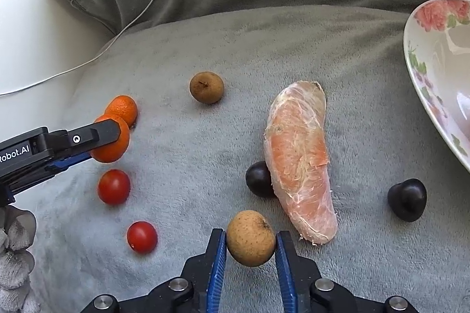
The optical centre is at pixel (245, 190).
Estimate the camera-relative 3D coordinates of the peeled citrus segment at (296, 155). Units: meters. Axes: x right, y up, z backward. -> 0.026, 0.010, -0.129
